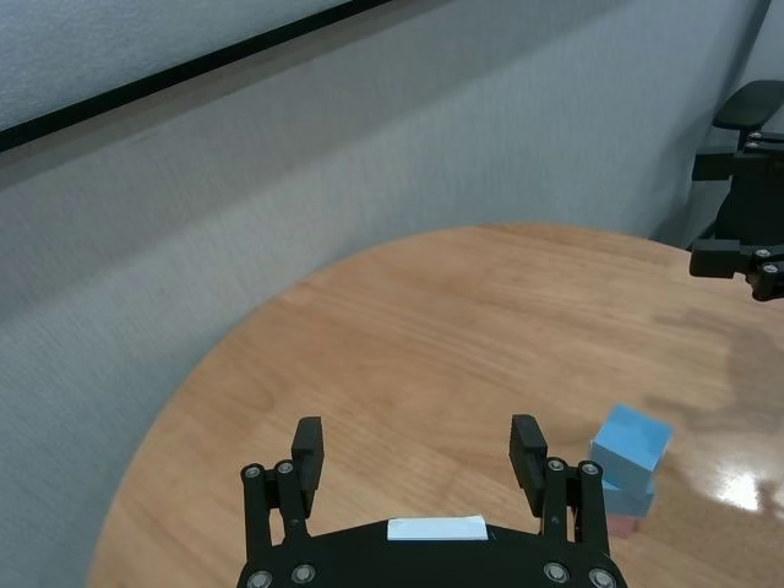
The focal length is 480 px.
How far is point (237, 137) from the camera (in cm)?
42.6
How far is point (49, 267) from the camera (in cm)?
37.2
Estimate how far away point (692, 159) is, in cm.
118.3
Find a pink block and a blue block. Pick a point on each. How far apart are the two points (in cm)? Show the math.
Pink block: at (619, 526), depth: about 28.3 cm
Blue block: at (630, 444), depth: about 24.4 cm
Gap across the image: about 6.2 cm
Depth gap = 28.3 - 24.4 = 3.9 cm
Total distance = sqrt(gap across the image^2 + depth gap^2) = sqrt(6.2^2 + 3.9^2) = 7.3 cm
